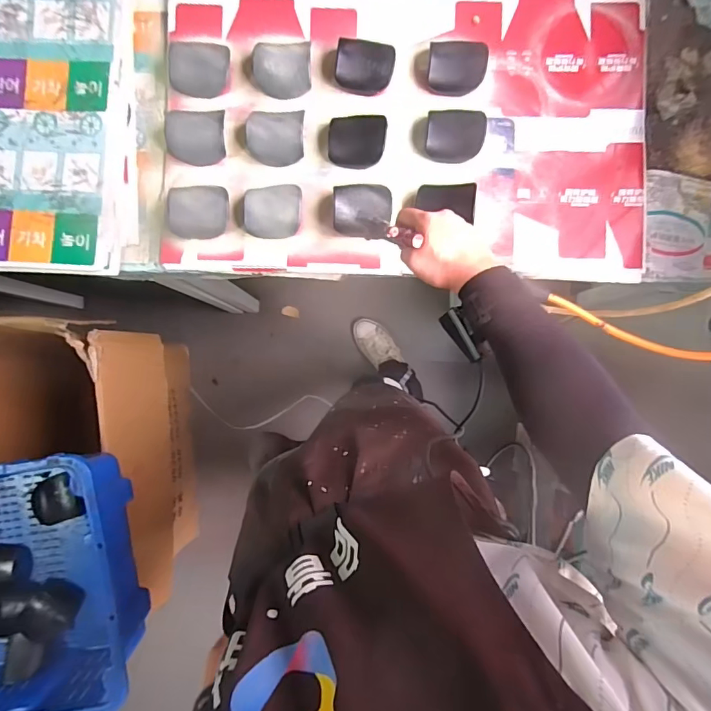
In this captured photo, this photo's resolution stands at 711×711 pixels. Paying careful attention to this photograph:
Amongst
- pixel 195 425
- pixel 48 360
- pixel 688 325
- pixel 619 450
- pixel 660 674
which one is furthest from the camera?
pixel 195 425

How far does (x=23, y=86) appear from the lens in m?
0.783

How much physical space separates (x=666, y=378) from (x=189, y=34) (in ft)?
3.405

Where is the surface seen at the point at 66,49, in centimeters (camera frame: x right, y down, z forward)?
(-49.8, -52.8, 78.0)

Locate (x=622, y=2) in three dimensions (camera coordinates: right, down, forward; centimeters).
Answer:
(45.9, -60.5, 77.6)

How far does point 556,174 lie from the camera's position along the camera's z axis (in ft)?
2.498

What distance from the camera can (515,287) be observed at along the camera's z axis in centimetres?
46.2

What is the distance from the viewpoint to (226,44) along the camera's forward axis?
76.4 cm

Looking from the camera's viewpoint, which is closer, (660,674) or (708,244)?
(660,674)

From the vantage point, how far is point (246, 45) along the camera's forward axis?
0.770 m

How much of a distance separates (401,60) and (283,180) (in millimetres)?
286

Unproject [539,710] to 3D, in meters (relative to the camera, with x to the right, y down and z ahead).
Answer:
(0.079, 0.153, 0.195)

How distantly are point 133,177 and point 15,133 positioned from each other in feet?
0.734

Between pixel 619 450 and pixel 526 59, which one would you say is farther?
pixel 526 59

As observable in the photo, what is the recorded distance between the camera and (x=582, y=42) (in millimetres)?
771

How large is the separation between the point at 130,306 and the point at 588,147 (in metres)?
1.403

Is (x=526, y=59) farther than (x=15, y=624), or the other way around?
(x=15, y=624)

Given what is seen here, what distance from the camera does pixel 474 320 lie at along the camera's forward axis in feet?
1.599

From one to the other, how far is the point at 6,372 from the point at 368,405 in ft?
3.379

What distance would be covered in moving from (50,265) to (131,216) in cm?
16.3

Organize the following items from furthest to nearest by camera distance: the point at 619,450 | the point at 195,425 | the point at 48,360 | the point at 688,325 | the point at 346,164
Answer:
the point at 195,425
the point at 48,360
the point at 688,325
the point at 346,164
the point at 619,450

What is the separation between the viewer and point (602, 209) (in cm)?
75.4

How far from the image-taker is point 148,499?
1.041 meters
